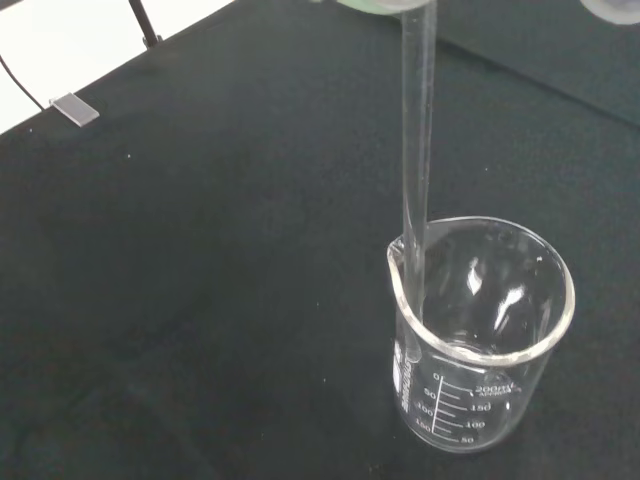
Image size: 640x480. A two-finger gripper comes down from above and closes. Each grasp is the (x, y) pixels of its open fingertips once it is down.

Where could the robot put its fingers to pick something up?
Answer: [[363, 294], [580, 346]]

